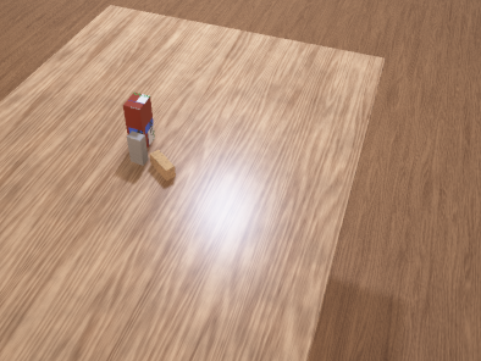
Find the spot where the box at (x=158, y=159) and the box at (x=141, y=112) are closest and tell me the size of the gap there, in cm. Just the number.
3.4
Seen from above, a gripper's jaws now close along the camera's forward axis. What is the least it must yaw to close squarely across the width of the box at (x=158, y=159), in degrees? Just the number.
51
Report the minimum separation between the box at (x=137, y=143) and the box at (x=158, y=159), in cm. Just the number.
0.9
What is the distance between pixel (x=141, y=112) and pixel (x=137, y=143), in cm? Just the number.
5.4
